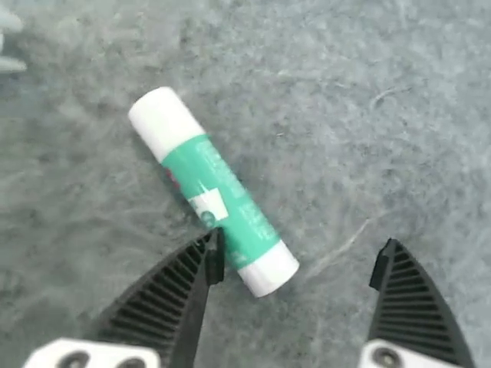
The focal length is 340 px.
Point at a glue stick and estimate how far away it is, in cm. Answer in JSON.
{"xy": [211, 185], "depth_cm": 12.3}
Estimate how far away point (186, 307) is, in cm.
9.2
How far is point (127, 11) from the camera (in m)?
0.157
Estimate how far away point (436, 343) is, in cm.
7.9
